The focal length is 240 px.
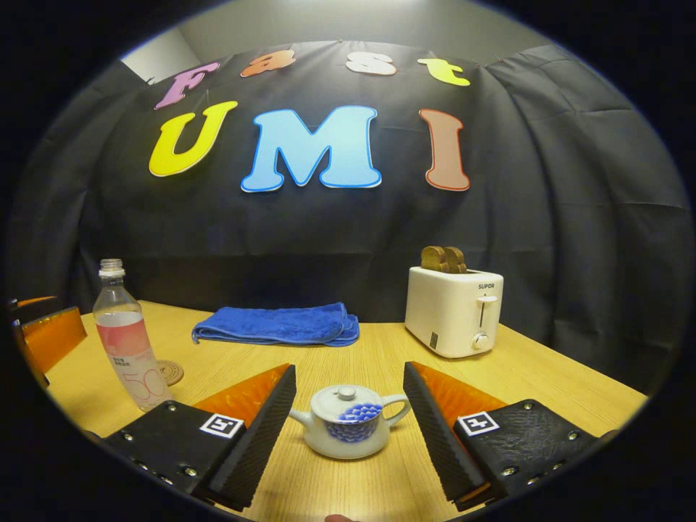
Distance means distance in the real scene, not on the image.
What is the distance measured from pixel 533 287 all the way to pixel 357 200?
23.34 inches

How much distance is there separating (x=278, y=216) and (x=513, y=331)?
2.189ft

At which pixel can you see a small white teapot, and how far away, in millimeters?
(349,423), 132 millimeters

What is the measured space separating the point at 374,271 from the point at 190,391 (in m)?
0.49

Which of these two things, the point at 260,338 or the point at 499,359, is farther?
the point at 260,338

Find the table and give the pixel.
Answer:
(550, 383)

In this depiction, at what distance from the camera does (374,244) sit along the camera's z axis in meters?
0.56

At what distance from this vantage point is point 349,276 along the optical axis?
0.57m

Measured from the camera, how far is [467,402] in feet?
0.26

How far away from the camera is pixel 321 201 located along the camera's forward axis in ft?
1.78

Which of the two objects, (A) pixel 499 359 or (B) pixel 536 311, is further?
(B) pixel 536 311

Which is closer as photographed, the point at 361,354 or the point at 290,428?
the point at 290,428

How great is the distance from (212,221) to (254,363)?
0.42 m

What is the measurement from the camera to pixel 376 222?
0.56 meters

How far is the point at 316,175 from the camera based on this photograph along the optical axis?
0.54 metres

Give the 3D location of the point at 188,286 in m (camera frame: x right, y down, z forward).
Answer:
(-0.469, 0.082, 0.557)

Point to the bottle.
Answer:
(126, 340)

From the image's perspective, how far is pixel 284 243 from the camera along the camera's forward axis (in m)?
0.55

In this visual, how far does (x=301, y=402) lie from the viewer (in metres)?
0.24

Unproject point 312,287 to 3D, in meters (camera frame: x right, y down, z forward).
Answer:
(-0.088, 0.075, 0.572)

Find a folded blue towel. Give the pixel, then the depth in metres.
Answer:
(279, 324), 0.462 metres

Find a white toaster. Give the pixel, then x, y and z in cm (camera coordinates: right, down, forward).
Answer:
(454, 308), at (17.4, 8.7, 34.2)
